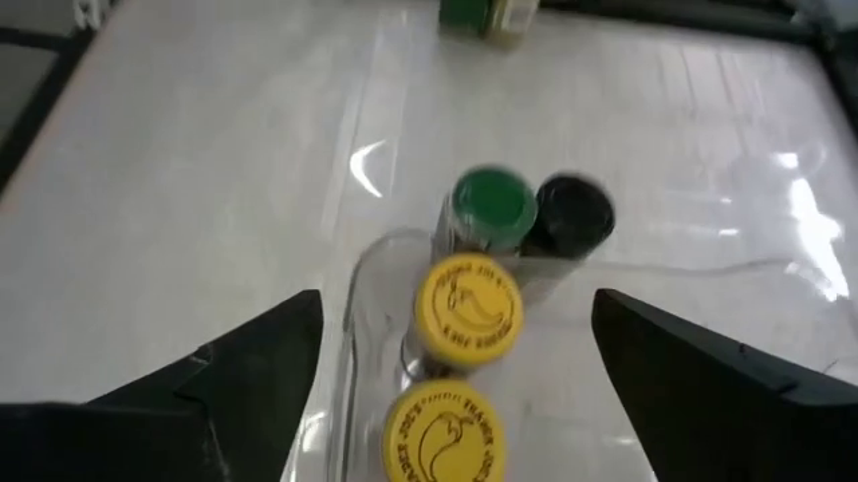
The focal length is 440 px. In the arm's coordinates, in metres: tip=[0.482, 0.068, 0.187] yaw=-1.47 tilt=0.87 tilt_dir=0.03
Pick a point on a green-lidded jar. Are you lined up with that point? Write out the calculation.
Green-lidded jar: at (489, 201)
Going straight down, the gripper lands at: (436, 380)
Error right in the picture ~ 0.029 m
Error up in the picture ~ 0.089 m
Picture right, in the arm's axes = (cos(yaw), sin(yaw)) = (cos(-1.47), sin(-1.47)) = (0.101, -0.995)
Picture up, in the arm's axes = (-sin(yaw), cos(yaw)) = (0.995, 0.101)
Move = error right * picture right + error up * picture up = 0.029 * (0.101, -0.995) + 0.089 * (0.995, 0.101) = (0.091, -0.020) m
Target = tip + move = (0.482, 0.068) + (0.091, -0.020) = (0.573, 0.048) m
Distance to move = sqrt(0.091**2 + (-0.020)**2) = 0.093 m
Lined up (within 0.02 m)? 0.093 >= 0.02, so no
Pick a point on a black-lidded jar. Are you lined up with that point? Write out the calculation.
Black-lidded jar: at (574, 213)
Going straight down, the gripper lands at: (436, 380)
Error right in the picture ~ 0.074 m
Error up in the picture ~ 0.087 m
Picture right, in the arm's axes = (cos(yaw), sin(yaw)) = (cos(-1.47), sin(-1.47)) = (0.101, -0.995)
Picture up, in the arm's axes = (-sin(yaw), cos(yaw)) = (0.995, 0.101)
Move = error right * picture right + error up * picture up = 0.074 * (0.101, -0.995) + 0.087 * (0.995, 0.101) = (0.094, -0.065) m
Target = tip + move = (0.482, 0.068) + (0.094, -0.065) = (0.576, 0.003) m
Distance to move = sqrt(0.094**2 + (-0.065)**2) = 0.114 m
Lined up (within 0.02 m)? 0.114 >= 0.02, so no
